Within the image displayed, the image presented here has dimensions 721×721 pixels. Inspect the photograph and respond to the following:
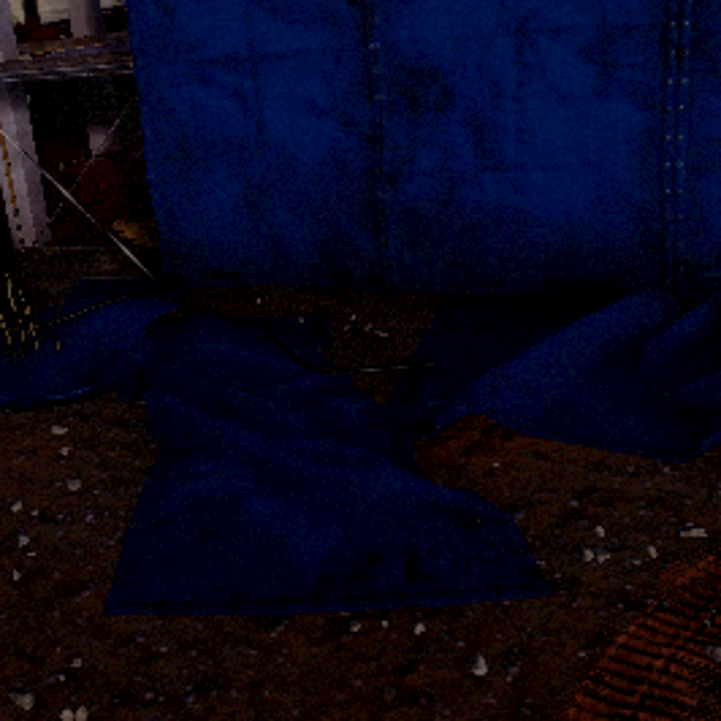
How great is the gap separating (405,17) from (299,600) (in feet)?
26.8

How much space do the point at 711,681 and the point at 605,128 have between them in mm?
7492

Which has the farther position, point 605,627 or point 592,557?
point 592,557

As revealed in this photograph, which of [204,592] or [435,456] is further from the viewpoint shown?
[435,456]

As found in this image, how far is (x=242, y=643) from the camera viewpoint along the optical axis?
8055 millimetres

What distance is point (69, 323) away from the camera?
13586 mm

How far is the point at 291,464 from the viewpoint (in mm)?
10139

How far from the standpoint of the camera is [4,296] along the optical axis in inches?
562

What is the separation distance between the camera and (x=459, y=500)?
31.0 feet

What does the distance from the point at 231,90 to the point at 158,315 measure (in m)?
3.78

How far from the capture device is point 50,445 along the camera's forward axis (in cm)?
1081

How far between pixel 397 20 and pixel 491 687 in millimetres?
8759

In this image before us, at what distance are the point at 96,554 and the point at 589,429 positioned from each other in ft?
18.4

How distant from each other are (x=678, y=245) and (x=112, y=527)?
346 inches

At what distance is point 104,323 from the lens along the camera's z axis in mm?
13113

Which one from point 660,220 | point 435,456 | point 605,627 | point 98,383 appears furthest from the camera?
point 660,220

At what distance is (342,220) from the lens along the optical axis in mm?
14017

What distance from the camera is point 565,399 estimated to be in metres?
11.3

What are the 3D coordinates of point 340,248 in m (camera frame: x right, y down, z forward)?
(-0.38, -1.89, 14.25)

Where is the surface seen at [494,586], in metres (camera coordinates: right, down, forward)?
(1.09, 1.89, 8.62)

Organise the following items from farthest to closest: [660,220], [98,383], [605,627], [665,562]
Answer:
[660,220]
[98,383]
[665,562]
[605,627]

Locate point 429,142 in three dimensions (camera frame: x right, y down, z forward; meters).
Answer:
(1.01, -3.35, 13.16)
